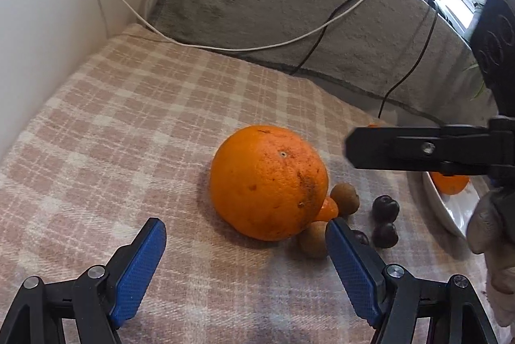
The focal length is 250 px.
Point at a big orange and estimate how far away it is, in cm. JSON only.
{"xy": [267, 176], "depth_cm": 12.7}
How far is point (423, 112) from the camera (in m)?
0.361
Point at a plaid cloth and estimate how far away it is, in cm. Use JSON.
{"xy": [240, 323], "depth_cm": 11.4}
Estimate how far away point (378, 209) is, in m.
0.196
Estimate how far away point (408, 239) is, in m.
0.203
